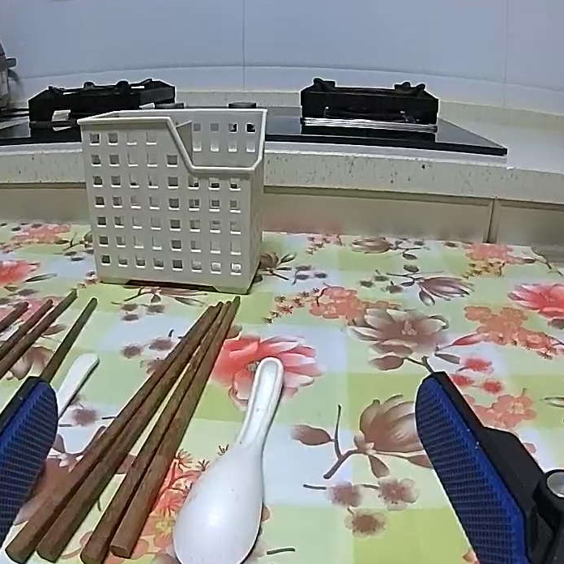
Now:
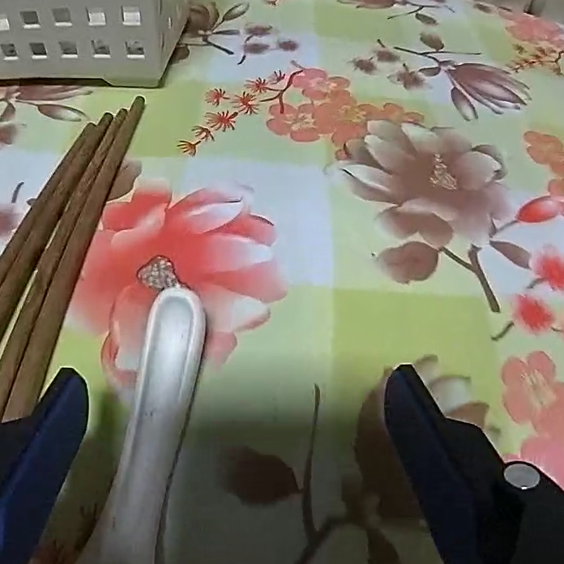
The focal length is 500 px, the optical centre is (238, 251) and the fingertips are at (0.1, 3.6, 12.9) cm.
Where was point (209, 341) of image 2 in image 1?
[284, 389]
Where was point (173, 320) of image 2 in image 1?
[268, 371]
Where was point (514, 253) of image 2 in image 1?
[449, 358]
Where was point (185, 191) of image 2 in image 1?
[267, 337]
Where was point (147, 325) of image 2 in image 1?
[254, 379]
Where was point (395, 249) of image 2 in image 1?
[380, 358]
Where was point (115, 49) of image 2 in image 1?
[224, 269]
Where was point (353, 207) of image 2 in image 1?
[357, 343]
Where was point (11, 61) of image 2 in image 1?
[159, 269]
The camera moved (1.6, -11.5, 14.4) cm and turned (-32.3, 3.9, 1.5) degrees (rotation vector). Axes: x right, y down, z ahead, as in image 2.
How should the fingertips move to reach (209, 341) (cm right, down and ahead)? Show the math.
Match in image 1: (284, 389)
Lens distortion: small
With the camera's turn undone = (284, 389) rotated by (32.3, -3.9, -1.5) degrees = (249, 98)
Disparity in y = 98 − 341 = -243 px
Pixels from centre = 98 − 251 = -153 px
Depth = (focal length × move down − pixels from centre × move ahead) ÷ disparity = (500 × (-11.5) − (-153) × 14.4) ÷ (-243) = (-5750 − (-2203.2)) ÷ (-243) = -3546.8 ÷ (-243) = 14.6 cm
Right of the camera = (x − centre x) × depth ÷ focal length = (209 − 238) × 14.6 ÷ 500 = -0.8 cm
Down from the camera = (y − centre y) × depth ÷ focal length = (341 − 251) × 14.6 ÷ 500 = 2.6 cm
Offset = (right, down, depth) − fingertips = (-0.8, 2.6, 14.6) − (0.1, 3.6, 12.9) = (-0.9, -1.0, 1.7) cm
Between the fingers? no
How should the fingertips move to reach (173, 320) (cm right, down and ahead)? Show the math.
Match in image 1: (268, 371)
Lens distortion: small
With the camera's turn undone = (268, 371) rotated by (32.3, -3.9, -1.5) degrees = (233, 80)
Disparity in y = 80 − 320 = -240 px
Pixels from centre = 80 − 251 = -171 px
Depth = (focal length × move down − pixels from centre × move ahead) ÷ disparity = (500 × (-11.5) − (-171) × 14.4) ÷ (-240) = (-5750 − (-2462.4)) ÷ (-240) = -3287.6 ÷ (-240) = 13.7 cm
Right of the camera = (x − centre x) × depth ÷ focal length = (173 − 238) × 13.7 ÷ 500 = -1.8 cm
Down from the camera = (y − centre y) × depth ÷ focal length = (320 − 251) × 13.7 ÷ 500 = 1.9 cm
Offset = (right, down, depth) − fingertips = (-1.8, 1.9, 13.7) − (0.1, 3.6, 12.9) = (-1.9, -1.7, 0.8) cm
Between the fingers? maybe
